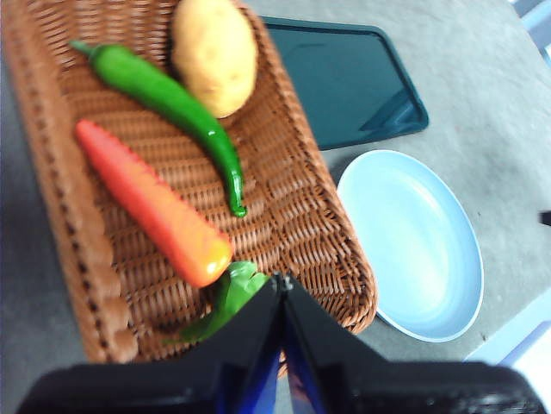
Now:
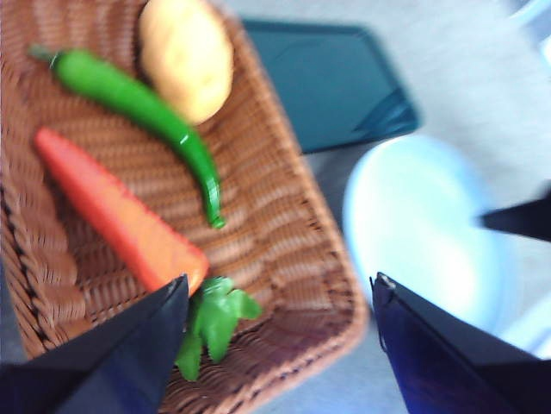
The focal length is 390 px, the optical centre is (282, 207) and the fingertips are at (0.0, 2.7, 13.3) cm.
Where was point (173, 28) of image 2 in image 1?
[205, 26]
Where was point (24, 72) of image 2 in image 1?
[64, 65]
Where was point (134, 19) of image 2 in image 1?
[167, 20]
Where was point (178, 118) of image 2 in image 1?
[206, 112]
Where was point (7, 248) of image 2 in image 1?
[59, 227]
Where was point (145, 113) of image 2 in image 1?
[176, 107]
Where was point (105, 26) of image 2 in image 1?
[140, 24]
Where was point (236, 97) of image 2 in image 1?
[257, 93]
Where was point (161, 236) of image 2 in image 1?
[192, 222]
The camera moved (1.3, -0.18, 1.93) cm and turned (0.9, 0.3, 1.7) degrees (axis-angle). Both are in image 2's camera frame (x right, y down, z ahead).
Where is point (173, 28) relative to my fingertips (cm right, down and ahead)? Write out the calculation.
Match in image 1: (205, 26)
Lens distortion: small
Without the rotation = (205, 26) rotated by (-0.9, -0.3, -1.7) degrees = (198, 36)
Shift in x = 198 - 173 = 25 px
Pixels from centre = 198 - 282 = -84 px
Depth = (focal length · move right - pixels from centre · move ahead) / shift = (390 · 1.3 - (-84) · 1.93) / 25 = (507 - (-162.12)) / 25 = 669.12 / 25 = 26.8 cm
Right of the camera = (x - centre x) · depth / focal length = (173 - 282) · 26.8 / 390 = -7.5 cm
Down from the camera = (y - centre y) · depth / focal length = (28 - 207) · 26.8 / 390 = -12.3 cm
Offset = (right, down, depth) - fingertips = (-7.5, -12.3, 26.8) - (0.0, 2.7, 13.3) = (-7.5, -15.0, 13.5) cm
Would the fingertips close on that exact spot? no
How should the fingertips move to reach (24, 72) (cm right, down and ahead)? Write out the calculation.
Match in image 1: (64, 65)
Lens distortion: small
Without the rotation = (64, 65) rotated by (-0.9, -0.3, -1.7) degrees = (58, 78)
Shift in x = 58 - 24 = 34 px
Pixels from centre = 58 - 282 = -224 px
Depth = (focal length · move right - pixels from centre · move ahead) / shift = (390 · 1.3 - (-224) · 1.93) / 34 = (507 - (-432.32)) / 34 = 939.32 / 34 = 27.6 cm
Right of the camera ≈ -18.1 cm
Down from the camera ≈ -9.5 cm
Offset = (right, down, depth) - fingertips = (-18.1, -9.5, 27.6) - (0.0, 2.7, 13.3) = (-18.1, -12.2, 14.3) cm
Would the fingertips close on that exact spot? no
